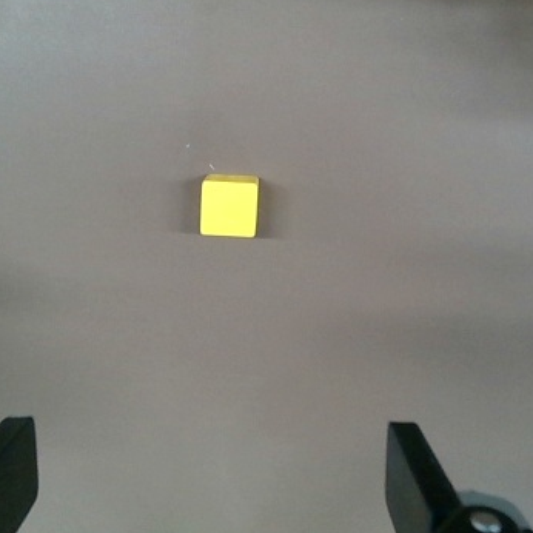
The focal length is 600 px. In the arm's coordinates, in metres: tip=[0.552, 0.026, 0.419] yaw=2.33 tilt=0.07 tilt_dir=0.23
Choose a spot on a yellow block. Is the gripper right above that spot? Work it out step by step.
Yellow block: pixel (230, 197)
Spot straight below the gripper: (254, 214)
Error right in the picture: about -0.021 m
Error up in the picture: about 0.014 m
Picture right, in the arm's axes = (cos(yaw), sin(yaw)) = (cos(2.33), sin(2.33)) = (-0.688, 0.725)
Picture up, in the arm's axes = (-sin(yaw), cos(yaw)) = (-0.725, -0.688)
Move = error right * picture right + error up * picture up = -0.021 * (-0.688, 0.725) + 0.014 * (-0.725, -0.688) = (0.004, -0.025) m
Goal = tip + move = (0.552, 0.026) + (0.004, -0.025) = (0.556, 0.001) m
Length of the move = sqrt(0.004^2 + (-0.025)^2) = 0.025 m
Lined up (within 0.02 m)? 0.025 >= 0.02, so no
